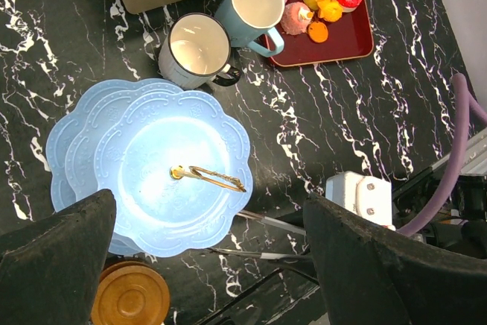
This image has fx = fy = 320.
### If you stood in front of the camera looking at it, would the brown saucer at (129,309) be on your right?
yes

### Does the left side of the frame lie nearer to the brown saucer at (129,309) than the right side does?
yes

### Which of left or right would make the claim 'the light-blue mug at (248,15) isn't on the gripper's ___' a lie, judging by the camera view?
right

